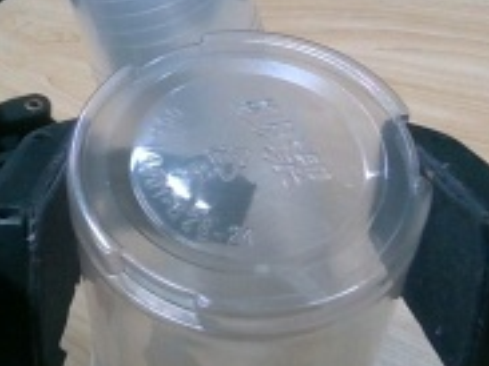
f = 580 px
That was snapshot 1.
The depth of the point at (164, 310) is 0.07 m.
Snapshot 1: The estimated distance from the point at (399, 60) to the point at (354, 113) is 0.30 m.
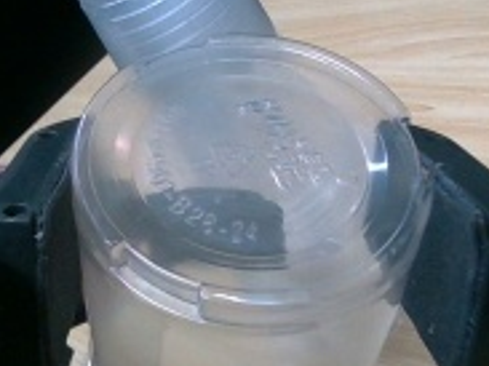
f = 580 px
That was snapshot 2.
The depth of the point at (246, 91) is 0.09 m.
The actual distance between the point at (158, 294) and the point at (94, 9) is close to 0.12 m.
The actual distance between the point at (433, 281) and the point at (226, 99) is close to 0.04 m.
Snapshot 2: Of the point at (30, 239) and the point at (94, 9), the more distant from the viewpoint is the point at (94, 9).
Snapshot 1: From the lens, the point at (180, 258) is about 0.07 m away.
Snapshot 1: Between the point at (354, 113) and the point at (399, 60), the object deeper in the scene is the point at (399, 60).
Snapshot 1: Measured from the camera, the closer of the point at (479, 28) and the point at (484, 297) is the point at (484, 297).
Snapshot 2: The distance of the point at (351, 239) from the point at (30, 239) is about 0.04 m.
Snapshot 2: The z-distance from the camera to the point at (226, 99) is 0.09 m.
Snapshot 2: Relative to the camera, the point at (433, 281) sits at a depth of 0.09 m.
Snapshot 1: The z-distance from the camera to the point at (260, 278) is 0.07 m.
